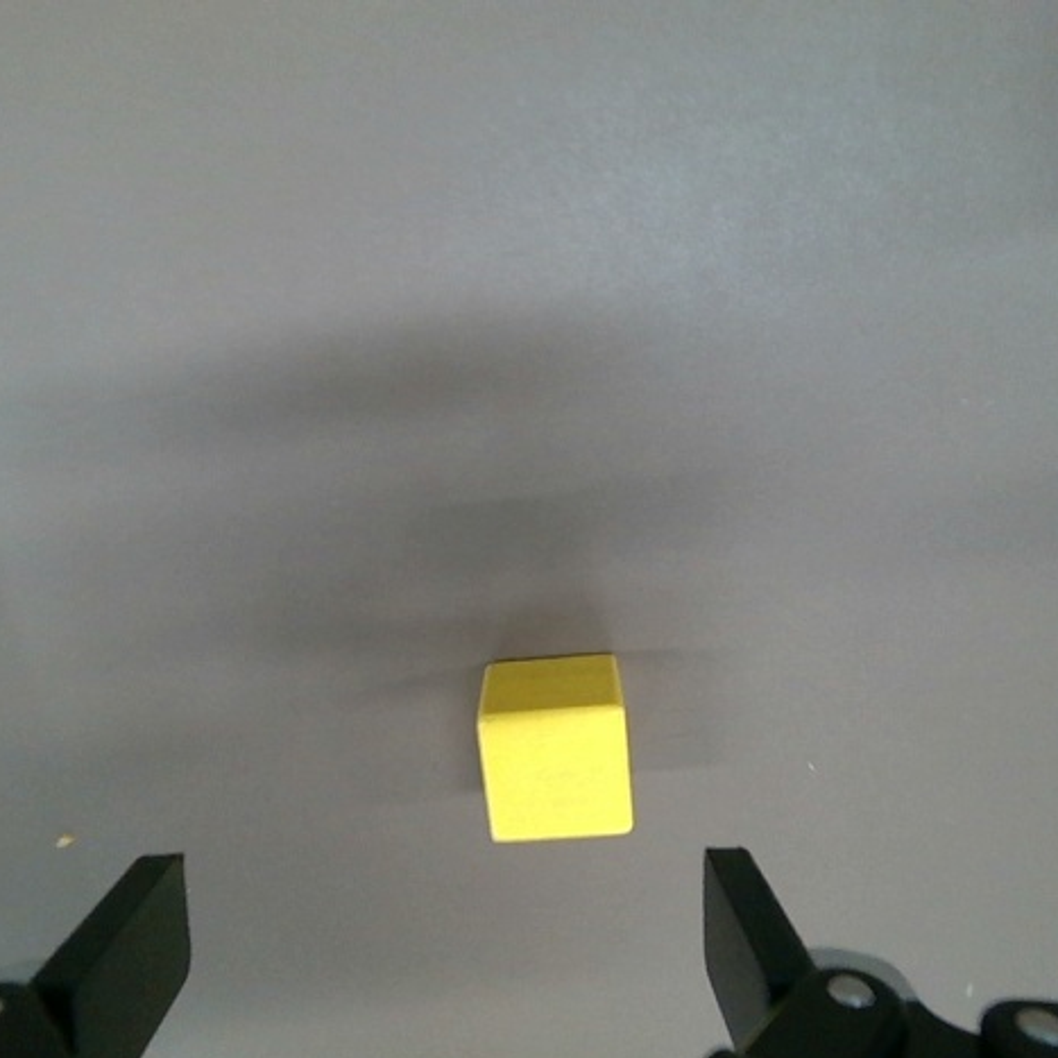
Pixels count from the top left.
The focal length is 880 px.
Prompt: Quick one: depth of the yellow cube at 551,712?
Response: about 11.7 in

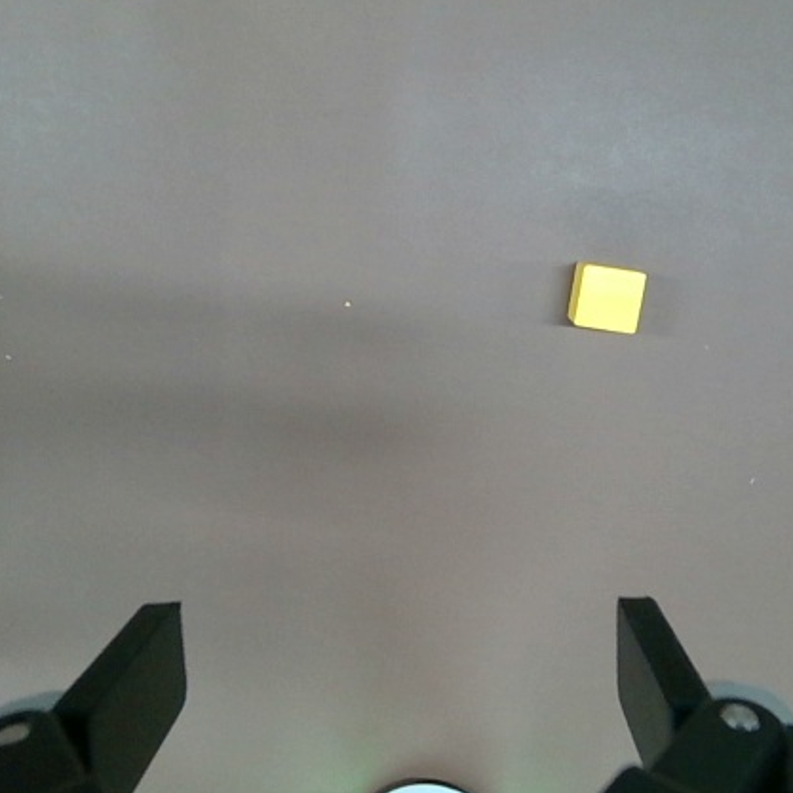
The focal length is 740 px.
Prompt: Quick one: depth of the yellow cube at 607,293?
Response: about 23.1 in

